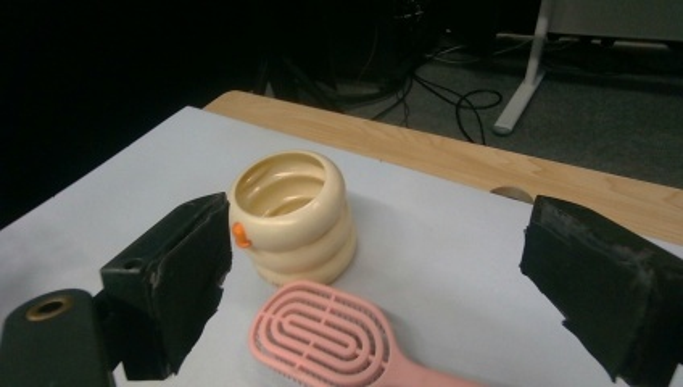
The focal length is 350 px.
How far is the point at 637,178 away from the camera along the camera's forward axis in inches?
44.50

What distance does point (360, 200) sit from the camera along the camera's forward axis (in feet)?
1.293

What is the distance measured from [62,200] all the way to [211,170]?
0.727ft

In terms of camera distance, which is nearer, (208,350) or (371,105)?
(208,350)

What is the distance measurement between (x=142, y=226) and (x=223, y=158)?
13.7 cm

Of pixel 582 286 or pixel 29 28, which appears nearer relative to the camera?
pixel 582 286

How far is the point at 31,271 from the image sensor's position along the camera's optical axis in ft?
1.323

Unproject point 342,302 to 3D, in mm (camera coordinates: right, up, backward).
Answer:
(1, -86, -277)

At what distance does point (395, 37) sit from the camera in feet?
5.217

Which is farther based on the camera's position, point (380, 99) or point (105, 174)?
point (380, 99)

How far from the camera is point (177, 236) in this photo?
0.070m

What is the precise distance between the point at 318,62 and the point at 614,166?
1215mm

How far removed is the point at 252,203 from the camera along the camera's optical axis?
0.306 metres

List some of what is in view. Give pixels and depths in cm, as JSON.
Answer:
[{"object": "cup", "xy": [292, 216], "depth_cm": 26.5}]

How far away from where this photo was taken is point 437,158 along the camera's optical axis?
453 millimetres

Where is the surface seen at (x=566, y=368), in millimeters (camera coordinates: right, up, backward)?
(159, -124, -245)

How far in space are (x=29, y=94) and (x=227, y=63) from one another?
510 mm

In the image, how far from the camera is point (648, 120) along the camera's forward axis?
1304 mm
